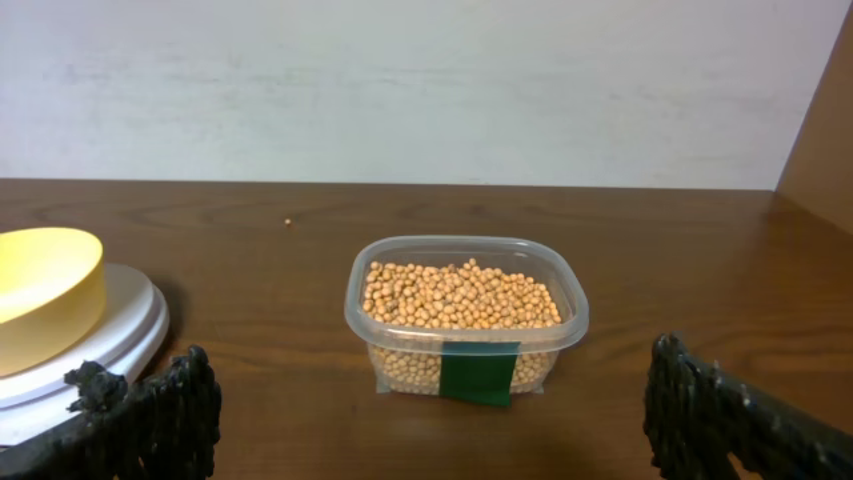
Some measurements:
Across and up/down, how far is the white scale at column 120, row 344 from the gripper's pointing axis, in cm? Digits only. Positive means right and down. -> [-20.3, 11.3]
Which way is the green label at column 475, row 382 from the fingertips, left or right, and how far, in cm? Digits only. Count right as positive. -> 3.3
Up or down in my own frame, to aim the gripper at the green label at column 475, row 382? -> down
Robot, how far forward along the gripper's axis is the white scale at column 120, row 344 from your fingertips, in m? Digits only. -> 0.158
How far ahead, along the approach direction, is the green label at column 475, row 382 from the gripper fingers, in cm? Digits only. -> 14.4
